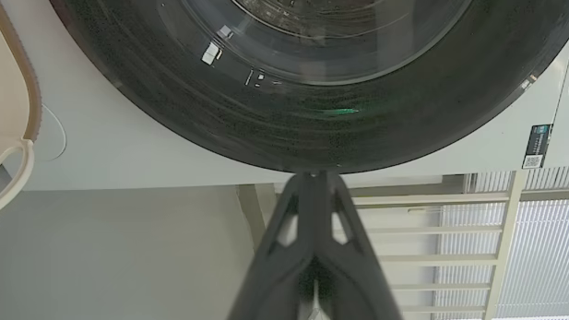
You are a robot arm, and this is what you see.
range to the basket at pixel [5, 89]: 51.9 centimeters
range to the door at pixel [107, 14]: 42.7 centimeters
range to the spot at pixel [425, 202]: 194.8 centimeters
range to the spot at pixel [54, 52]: 50.9 centimeters
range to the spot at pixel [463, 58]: 42.3 centimeters
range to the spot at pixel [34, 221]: 72.7 centimeters
